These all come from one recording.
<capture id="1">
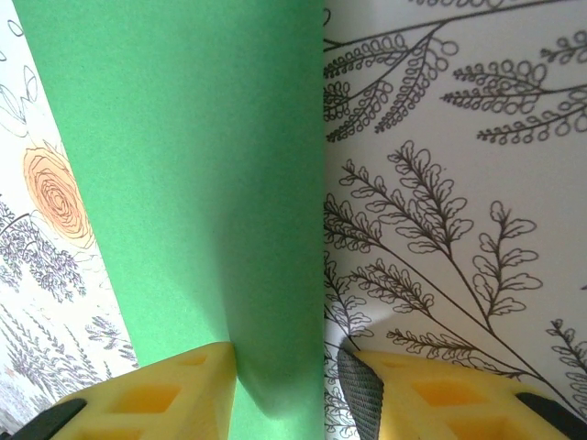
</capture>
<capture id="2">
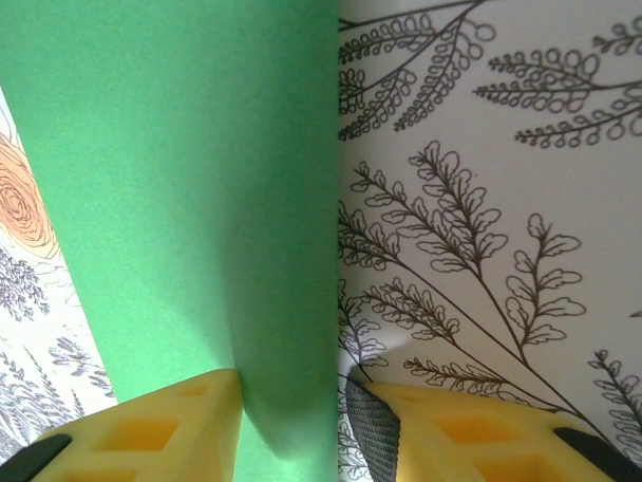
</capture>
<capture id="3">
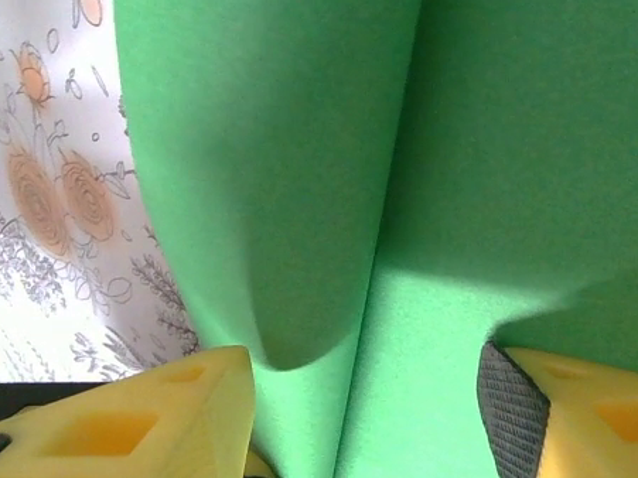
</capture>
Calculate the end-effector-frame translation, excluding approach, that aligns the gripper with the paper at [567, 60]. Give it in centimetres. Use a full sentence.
Aiming the tool tip at the paper at [567, 60] without moving forward requires 2.3 cm right and 5.4 cm up.
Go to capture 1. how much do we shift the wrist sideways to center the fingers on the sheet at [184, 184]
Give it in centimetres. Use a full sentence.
The off-center distance of the sheet at [184, 184] from the gripper centerline is 2.8 cm left.
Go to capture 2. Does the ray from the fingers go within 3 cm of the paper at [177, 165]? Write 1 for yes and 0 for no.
0
